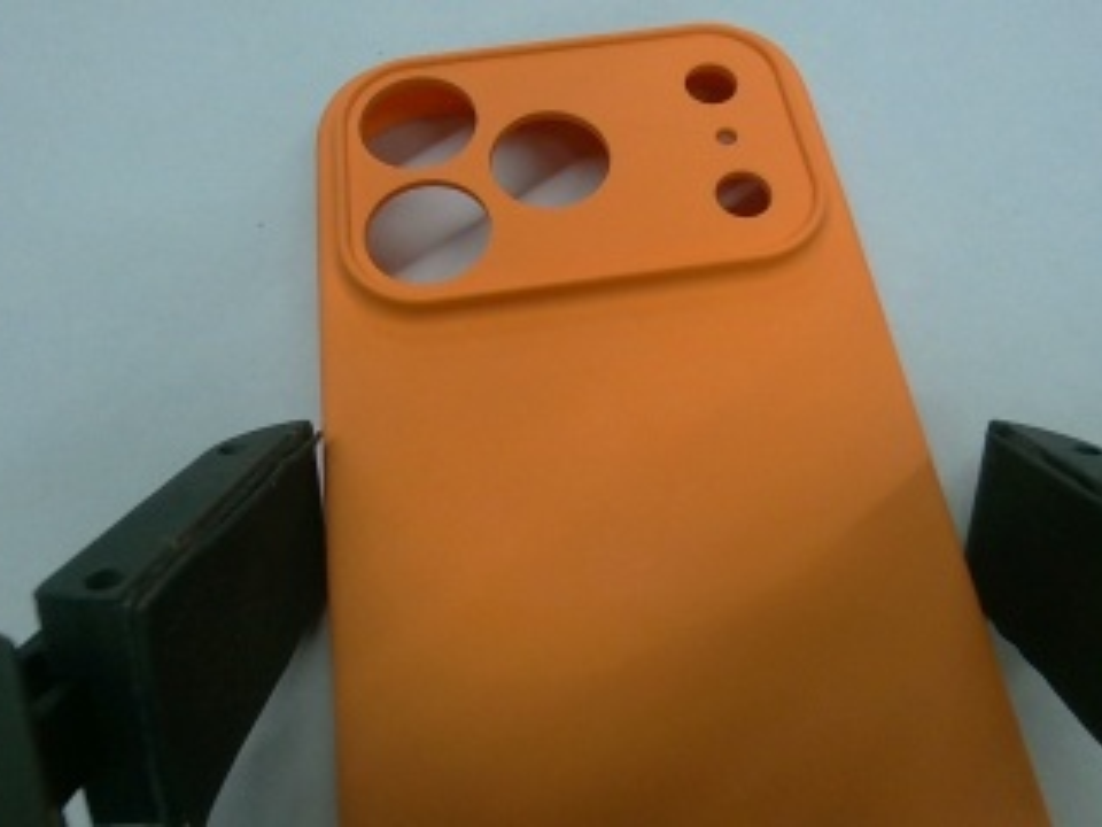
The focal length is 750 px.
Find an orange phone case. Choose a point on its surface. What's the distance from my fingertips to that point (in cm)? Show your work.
Where the fingertips would meet: pixel (632, 463), depth ≈ 11.4 cm
Orange phone case: pixel (631, 484), depth ≈ 8.5 cm
Ahead = object depth − fingertip depth = 8.5 − 11.4 = -2.9 cm
Right of the fingertips ≈ -0.2 cm
Down from the fingertips ≈ 0.1 cm
Straight-line distance = √(ahead² + right² + down²) = √((-2.9)² + (-0.2)² + 0.1²) = 2.9 cm
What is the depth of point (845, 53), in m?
0.13
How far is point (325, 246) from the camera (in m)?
0.10
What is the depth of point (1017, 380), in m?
0.11
